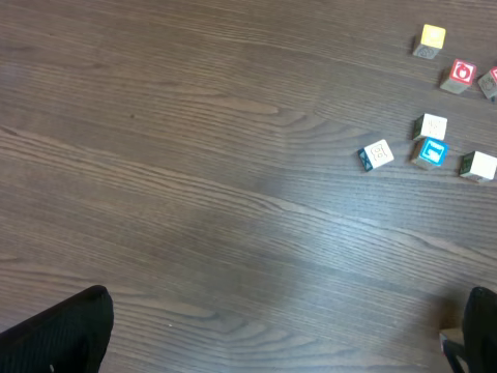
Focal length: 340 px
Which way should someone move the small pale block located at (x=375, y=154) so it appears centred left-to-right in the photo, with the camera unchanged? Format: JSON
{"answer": "left"}
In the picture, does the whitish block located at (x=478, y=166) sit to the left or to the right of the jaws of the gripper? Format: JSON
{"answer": "right"}
